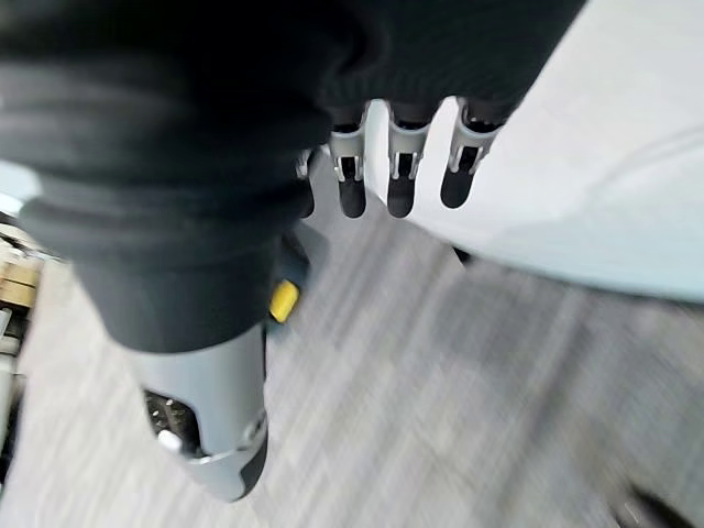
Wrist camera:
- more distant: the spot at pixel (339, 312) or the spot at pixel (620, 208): The spot at pixel (339, 312)
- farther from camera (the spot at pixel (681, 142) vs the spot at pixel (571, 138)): The spot at pixel (571, 138)
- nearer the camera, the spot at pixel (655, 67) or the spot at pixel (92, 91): The spot at pixel (92, 91)
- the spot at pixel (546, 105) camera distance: 296 millimeters
